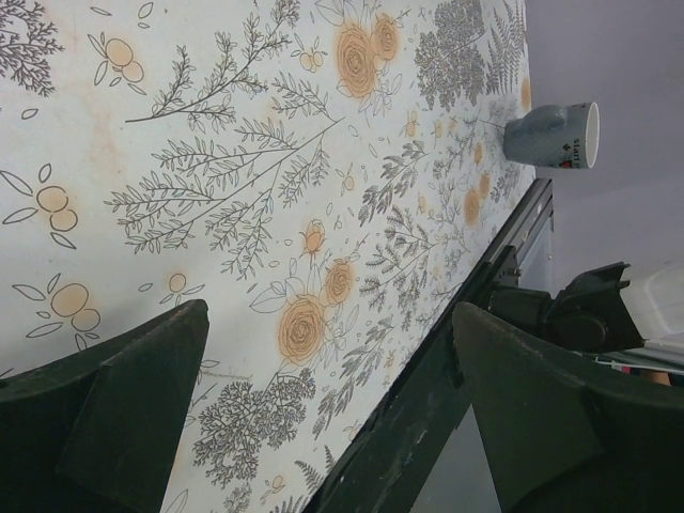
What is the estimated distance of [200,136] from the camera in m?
0.19

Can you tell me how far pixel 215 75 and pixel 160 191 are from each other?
6.0cm

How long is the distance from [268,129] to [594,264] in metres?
0.66

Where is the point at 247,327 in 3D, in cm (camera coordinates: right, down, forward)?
(-4.5, 3.5, 21.7)

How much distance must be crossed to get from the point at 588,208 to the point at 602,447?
685mm

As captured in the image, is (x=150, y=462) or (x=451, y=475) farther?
(x=451, y=475)

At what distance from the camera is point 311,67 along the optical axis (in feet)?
0.78

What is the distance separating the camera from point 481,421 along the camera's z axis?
12.2cm

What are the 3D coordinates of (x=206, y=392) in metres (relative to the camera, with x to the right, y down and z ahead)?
(-0.061, 0.064, 0.202)

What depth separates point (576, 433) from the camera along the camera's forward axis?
74 millimetres

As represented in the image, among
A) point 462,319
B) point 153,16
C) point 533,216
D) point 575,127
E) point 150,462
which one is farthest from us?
point 533,216

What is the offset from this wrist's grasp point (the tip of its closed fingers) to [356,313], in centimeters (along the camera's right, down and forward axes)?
(1.7, 1.9, 14.1)

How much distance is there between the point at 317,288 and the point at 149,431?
0.526 feet

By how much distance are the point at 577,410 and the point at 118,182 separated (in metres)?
0.16

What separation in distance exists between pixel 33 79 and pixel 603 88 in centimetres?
63.3

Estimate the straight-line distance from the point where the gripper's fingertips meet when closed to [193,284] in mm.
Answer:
75

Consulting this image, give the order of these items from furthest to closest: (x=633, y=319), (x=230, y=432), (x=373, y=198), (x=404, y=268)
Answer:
(x=633, y=319)
(x=404, y=268)
(x=373, y=198)
(x=230, y=432)

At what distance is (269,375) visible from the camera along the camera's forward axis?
23.3 cm

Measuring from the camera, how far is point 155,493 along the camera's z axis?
0.353ft

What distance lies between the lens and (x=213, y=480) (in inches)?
8.25

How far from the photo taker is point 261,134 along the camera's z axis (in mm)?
213

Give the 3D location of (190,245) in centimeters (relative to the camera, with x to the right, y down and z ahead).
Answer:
(-6.4, -0.7, 18.8)

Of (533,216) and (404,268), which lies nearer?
(404,268)

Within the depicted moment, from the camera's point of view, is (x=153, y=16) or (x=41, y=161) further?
(x=153, y=16)

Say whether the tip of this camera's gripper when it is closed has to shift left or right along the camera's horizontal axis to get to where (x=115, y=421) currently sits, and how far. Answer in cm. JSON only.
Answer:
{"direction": "left", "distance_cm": 4.5}

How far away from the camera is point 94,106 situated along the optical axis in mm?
152

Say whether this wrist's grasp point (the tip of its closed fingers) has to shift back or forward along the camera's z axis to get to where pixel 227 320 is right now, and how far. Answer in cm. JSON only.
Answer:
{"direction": "forward", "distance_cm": 5.8}
